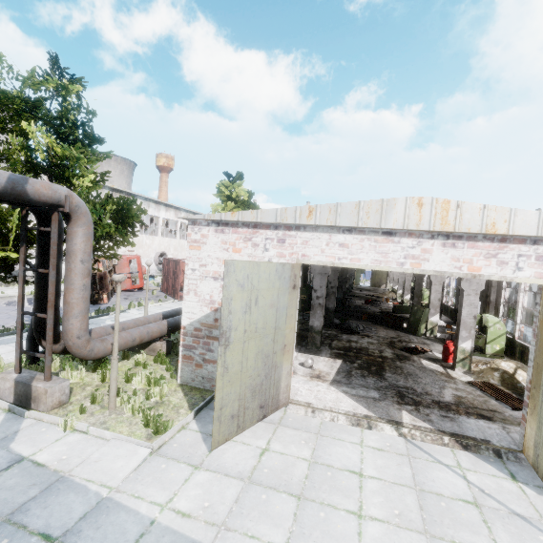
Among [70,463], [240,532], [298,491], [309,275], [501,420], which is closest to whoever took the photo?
[240,532]

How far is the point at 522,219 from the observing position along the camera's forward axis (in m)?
6.49

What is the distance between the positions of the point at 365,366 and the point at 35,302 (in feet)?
35.9

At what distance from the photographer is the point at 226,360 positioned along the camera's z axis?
6245 mm

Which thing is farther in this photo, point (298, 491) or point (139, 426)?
point (139, 426)

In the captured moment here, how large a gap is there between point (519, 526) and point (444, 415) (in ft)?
11.4

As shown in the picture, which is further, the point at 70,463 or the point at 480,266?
the point at 480,266

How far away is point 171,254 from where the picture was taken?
143 ft

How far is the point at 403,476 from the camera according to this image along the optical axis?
5.94m

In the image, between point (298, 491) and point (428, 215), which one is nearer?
point (298, 491)

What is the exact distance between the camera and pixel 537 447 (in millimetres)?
6158

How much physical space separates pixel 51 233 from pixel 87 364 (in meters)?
4.91

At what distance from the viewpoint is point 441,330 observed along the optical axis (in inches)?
783

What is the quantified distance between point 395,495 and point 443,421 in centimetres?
348

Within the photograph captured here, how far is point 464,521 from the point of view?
4.96 metres

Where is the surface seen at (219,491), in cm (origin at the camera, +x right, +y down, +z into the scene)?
(-89, 379, 528)

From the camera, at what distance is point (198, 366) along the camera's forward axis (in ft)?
30.2

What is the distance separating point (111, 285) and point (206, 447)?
1940cm

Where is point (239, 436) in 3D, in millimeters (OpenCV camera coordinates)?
(-721, 3721, 6907)

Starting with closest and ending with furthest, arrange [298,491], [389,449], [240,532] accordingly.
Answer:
1. [240,532]
2. [298,491]
3. [389,449]

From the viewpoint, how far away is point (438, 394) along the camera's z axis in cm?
969

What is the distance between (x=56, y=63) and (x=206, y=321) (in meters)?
8.33

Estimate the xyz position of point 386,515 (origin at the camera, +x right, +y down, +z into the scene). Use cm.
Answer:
(189, 403, 499)
